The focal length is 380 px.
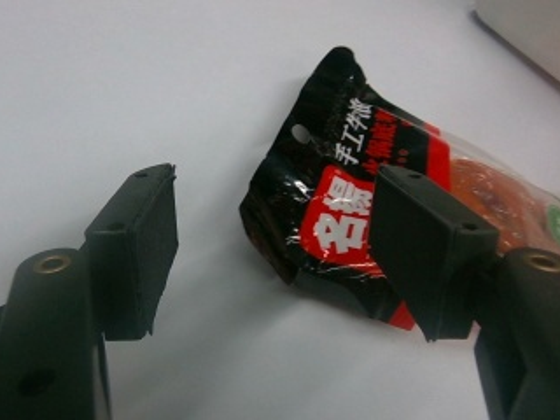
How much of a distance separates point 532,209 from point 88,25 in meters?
0.203

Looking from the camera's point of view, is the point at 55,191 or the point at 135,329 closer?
the point at 135,329

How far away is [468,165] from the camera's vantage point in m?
0.157

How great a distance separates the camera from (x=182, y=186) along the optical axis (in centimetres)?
13.6

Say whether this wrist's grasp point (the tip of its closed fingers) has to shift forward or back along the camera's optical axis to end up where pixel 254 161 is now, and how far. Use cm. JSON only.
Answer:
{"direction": "forward", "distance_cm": 4.4}

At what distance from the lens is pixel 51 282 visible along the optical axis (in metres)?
0.062

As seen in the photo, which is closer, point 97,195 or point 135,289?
point 135,289

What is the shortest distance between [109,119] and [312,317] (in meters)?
0.105

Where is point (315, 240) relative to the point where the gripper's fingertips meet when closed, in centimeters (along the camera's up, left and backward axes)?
(-1.4, -1.5, -1.6)

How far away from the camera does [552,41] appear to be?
9.45 inches

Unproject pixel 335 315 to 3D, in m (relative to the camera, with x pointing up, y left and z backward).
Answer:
(-0.035, -0.018, -0.126)

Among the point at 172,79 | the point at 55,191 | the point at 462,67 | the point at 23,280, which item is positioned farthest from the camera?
the point at 462,67

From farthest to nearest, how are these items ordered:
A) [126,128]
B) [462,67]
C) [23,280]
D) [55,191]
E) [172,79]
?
[462,67] > [172,79] > [126,128] > [55,191] > [23,280]

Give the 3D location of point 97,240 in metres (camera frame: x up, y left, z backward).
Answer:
(-0.006, 0.034, -0.068)

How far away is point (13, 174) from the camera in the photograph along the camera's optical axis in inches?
4.68

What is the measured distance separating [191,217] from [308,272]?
4.4 centimetres

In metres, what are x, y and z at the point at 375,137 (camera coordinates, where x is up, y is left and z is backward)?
(0.031, -0.040, -0.165)

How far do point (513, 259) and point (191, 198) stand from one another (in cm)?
9.7

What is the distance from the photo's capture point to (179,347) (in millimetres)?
106

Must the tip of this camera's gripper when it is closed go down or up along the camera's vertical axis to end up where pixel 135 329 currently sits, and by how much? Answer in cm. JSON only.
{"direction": "down", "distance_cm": 2.8}

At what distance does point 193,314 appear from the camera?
11.3 centimetres

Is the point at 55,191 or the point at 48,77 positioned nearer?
the point at 55,191

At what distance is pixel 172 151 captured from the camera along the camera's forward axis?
5.62 inches

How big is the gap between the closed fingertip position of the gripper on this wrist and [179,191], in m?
0.042

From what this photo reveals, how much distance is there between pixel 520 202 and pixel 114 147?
0.155 meters

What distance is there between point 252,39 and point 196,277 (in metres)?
0.134

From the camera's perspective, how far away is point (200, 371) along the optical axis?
0.343 feet
